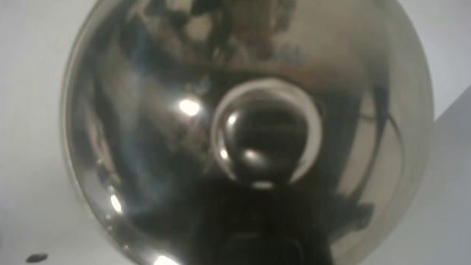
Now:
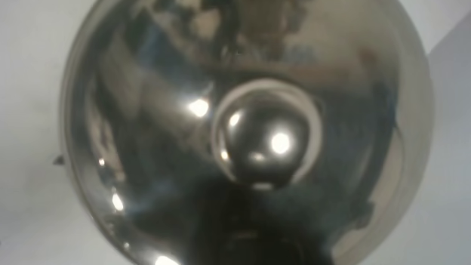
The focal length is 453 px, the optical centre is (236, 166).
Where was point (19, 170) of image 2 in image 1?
[67, 181]
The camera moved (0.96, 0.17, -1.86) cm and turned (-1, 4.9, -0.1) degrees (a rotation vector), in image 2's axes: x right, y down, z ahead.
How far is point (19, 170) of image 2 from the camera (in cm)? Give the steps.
Same point in image 1: (67, 181)
Lens distortion: small
Without the rotation = (67, 181) rotated by (1, -4.9, 0.1) degrees = (21, 173)
Disparity in y = 173 - 170 = 3 px, too small to triangulate
Depth: about 24.4 cm
